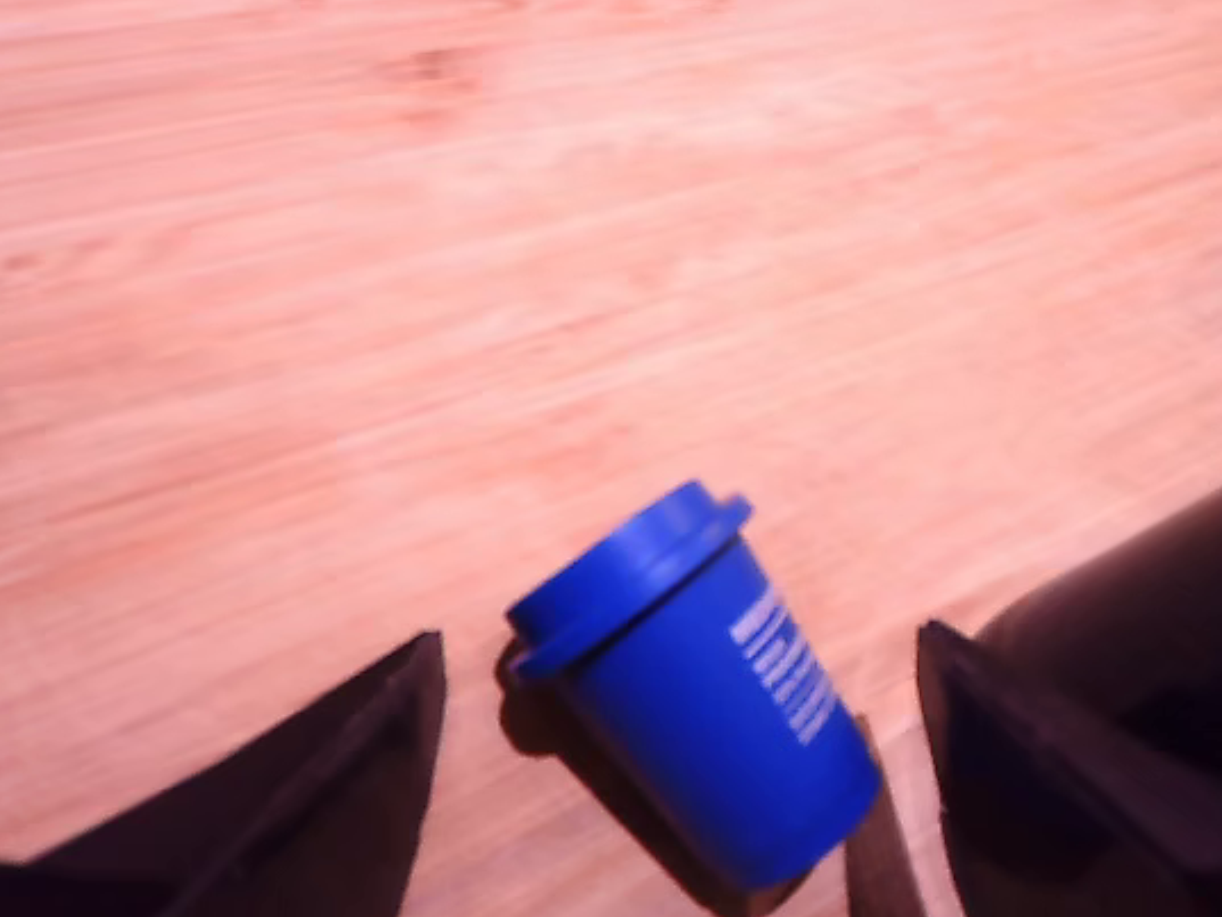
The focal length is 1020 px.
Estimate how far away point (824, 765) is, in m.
0.119
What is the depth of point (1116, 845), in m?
0.080
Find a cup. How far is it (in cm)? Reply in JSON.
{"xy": [661, 633], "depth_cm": 11.5}
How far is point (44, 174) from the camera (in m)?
0.155
